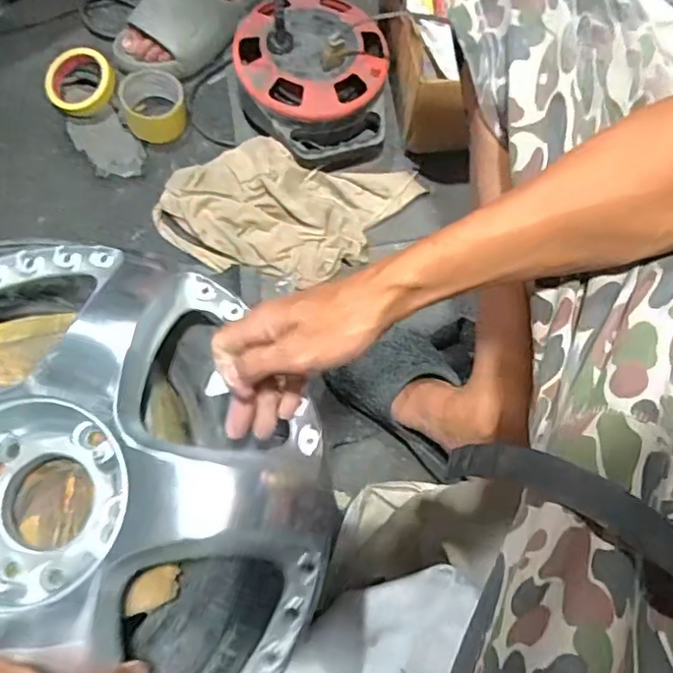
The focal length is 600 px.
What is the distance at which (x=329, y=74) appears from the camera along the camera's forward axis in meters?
0.770

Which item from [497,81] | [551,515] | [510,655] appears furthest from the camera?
[497,81]

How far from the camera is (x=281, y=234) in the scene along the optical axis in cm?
76.9

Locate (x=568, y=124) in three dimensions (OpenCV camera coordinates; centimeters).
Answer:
(16.2, -14.8, 42.1)

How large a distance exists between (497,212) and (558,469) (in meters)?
0.159

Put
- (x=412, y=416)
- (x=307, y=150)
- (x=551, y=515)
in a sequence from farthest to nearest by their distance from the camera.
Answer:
(x=307, y=150) → (x=412, y=416) → (x=551, y=515)

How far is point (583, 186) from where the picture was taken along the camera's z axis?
0.352m

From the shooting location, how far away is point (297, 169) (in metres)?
0.787

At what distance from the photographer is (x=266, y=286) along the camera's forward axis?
770mm

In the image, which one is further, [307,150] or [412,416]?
[307,150]

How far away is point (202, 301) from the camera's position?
52.3 centimetres

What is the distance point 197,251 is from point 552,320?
50.2cm

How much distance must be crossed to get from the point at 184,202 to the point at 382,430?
0.386 m

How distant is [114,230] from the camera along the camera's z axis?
31.68 inches

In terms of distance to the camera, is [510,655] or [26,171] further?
[26,171]

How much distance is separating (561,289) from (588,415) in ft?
0.366

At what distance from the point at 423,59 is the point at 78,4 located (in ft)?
1.870

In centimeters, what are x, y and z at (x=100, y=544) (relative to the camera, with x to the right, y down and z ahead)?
(-18.1, 16.0, 46.2)

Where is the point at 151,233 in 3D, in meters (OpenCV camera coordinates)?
(-0.242, -0.134, 0.784)

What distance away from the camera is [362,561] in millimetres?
597

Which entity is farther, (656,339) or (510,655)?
(656,339)

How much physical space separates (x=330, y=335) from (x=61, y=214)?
56.7cm

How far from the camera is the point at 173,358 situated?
0.580m
